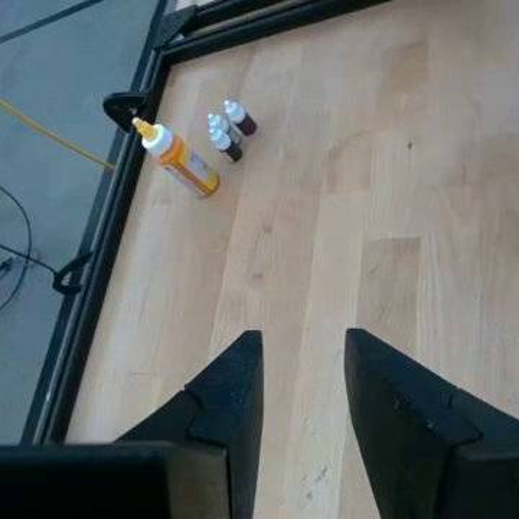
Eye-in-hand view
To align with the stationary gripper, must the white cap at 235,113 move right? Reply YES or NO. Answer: YES.
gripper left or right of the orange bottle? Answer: right
